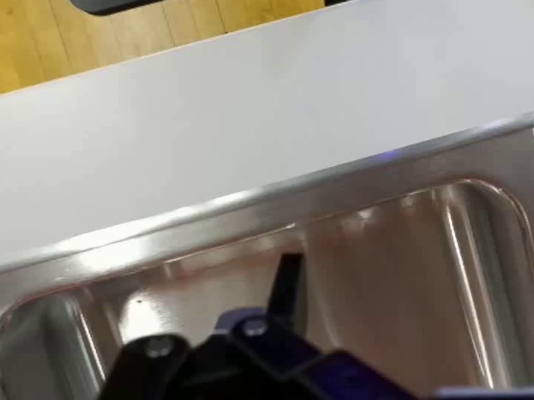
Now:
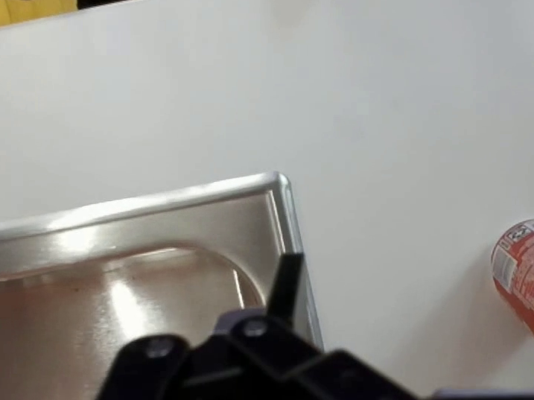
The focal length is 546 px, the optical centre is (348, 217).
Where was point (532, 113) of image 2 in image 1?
out of view
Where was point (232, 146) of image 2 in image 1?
[498, 93]
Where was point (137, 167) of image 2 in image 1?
[421, 117]
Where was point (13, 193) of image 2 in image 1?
[319, 148]
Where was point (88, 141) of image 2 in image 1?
[381, 99]
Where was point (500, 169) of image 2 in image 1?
out of view
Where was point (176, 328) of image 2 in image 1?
[452, 249]
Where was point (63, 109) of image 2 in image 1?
[360, 75]
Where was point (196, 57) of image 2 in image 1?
[468, 24]
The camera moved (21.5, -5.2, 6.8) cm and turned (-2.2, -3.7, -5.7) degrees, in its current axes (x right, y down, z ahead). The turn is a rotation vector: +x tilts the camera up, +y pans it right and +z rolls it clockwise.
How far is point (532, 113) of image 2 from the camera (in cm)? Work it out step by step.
Match in image 1: out of view, so can't triangulate
Depth by eye ≈ 31.5 cm
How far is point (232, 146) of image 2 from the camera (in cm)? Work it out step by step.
Match in image 1: (498, 93)
Lens distortion: small
Corrected for the turn = (498, 93) rotated by (2.2, 3.7, 5.7) degrees = (551, 86)
Parallax in x = 551 - 232 = 319 px
Pixels from centre = 551 - 348 = 203 px
Depth = (focal length · move right - pixels from centre · move ahead) / parallax = (546 · 21.5 - 203 · 6.8) / 319 = (11739 - 1380.4) / 319 = 10358.6 / 319 = 32.5 cm
